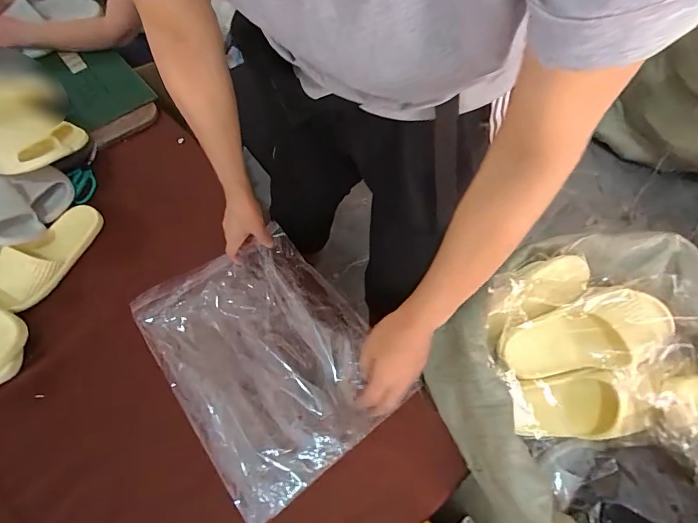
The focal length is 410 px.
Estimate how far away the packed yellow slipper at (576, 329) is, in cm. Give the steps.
Edges: (500, 359), (671, 314)
True span across the line of sight ≈ 24.6 cm
Span in the image = √((671 − 500)² + (359 − 314)²) = 177 px
Depth = focal length × true span / span in the image = 410 × 24.6 / 177 = 57.0 cm
